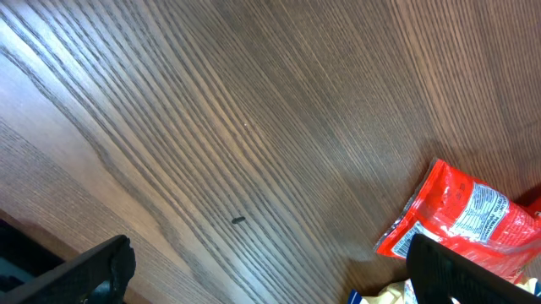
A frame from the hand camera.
[INFO] the orange pack distance from lens: 9.4 in
[INFO] the orange pack left or right of hand: Right
